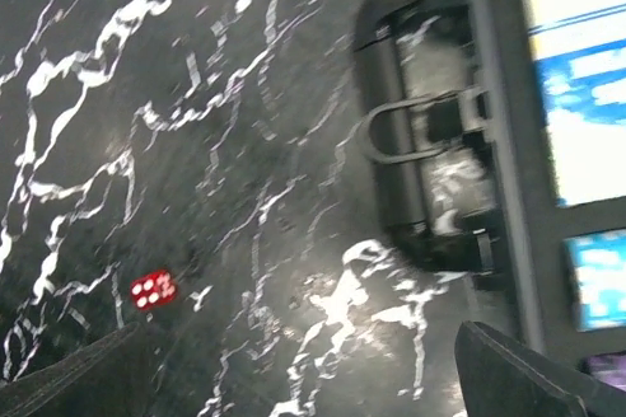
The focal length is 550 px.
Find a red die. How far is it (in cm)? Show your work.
Pixel: (154, 286)
Opposite edges: (132, 299), (172, 282)
Size in the image = √((172 − 132)² + (299 − 282)²) = 43 px
Real size ≈ 2.5 cm
Depth = focal length × real size / size in the image = 550 × 2.5 / 43 = 32.0 cm
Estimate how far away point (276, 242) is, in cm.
30.7
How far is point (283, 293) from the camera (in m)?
0.31
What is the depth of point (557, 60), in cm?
20.8
